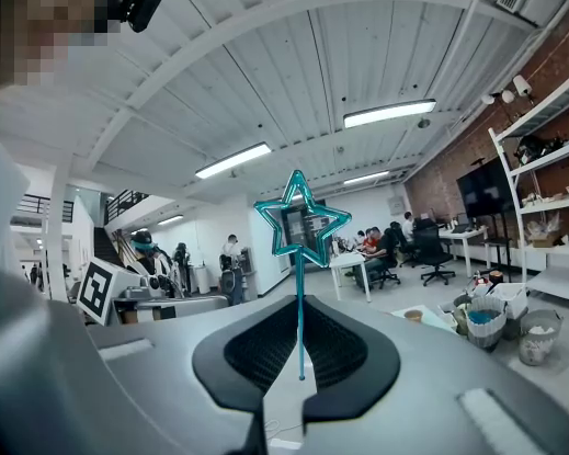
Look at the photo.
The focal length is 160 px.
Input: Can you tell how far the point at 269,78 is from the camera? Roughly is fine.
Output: Roughly 1.29m.
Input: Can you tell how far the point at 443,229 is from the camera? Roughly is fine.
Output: Roughly 2.74m.
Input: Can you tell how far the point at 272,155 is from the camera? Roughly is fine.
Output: Roughly 2.69m.
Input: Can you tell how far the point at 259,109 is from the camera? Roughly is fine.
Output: Roughly 1.70m.
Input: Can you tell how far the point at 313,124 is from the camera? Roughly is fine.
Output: Roughly 2.10m.
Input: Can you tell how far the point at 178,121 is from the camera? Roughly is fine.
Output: Roughly 1.61m.
